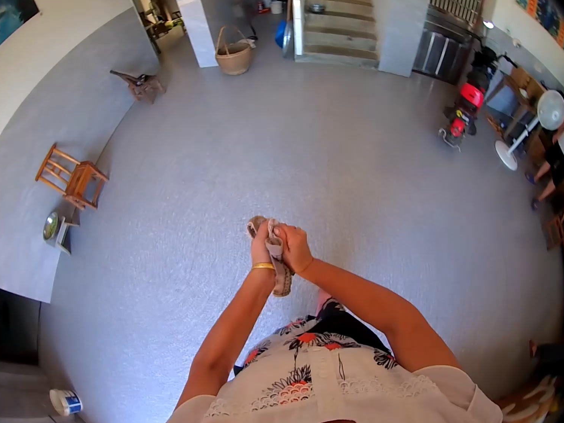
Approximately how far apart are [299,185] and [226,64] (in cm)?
136.2

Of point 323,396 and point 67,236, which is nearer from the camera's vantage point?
point 323,396

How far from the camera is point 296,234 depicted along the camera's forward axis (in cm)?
40.6

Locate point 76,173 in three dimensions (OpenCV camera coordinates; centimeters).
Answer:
(-159.5, -30.9, 124.5)

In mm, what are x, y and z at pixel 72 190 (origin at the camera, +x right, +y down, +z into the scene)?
(-1551, -164, 1188)

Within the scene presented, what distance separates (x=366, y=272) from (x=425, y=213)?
60.5 cm

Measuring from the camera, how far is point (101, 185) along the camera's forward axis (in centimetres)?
147.0

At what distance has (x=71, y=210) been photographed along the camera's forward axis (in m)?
1.293

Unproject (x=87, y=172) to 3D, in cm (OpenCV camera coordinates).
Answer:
(-150.4, -31.1, 130.7)

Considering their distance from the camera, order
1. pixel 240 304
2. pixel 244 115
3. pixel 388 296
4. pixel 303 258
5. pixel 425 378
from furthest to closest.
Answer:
pixel 244 115 → pixel 303 258 → pixel 240 304 → pixel 388 296 → pixel 425 378

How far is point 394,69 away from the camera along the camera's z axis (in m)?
1.762

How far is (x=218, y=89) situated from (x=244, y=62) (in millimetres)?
363

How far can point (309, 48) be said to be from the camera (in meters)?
2.049

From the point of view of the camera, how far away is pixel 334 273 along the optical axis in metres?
0.384

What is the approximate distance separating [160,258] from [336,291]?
126.7 cm

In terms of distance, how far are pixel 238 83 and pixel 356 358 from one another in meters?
2.302

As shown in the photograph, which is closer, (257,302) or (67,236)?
(257,302)

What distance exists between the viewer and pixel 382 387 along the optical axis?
0.188 m

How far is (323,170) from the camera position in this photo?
5.002 feet

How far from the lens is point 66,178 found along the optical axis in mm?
1202

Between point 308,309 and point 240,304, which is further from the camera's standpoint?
point 308,309

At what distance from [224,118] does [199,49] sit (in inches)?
36.27

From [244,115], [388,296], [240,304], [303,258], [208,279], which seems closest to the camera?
[388,296]
